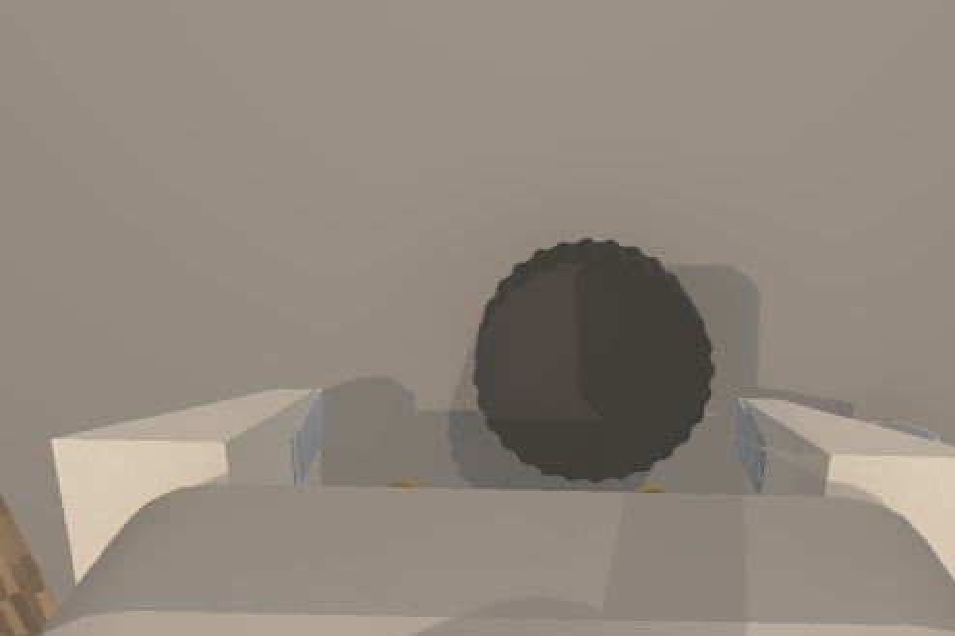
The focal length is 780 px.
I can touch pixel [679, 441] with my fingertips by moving 1.4 inches right, 0.8 inches down and 0.9 inches forward.
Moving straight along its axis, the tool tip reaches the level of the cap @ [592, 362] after 1.0 inches.
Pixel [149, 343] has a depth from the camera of 7.9 inches.
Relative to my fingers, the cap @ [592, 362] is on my right.
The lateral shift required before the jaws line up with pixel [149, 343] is 3.9 inches left.
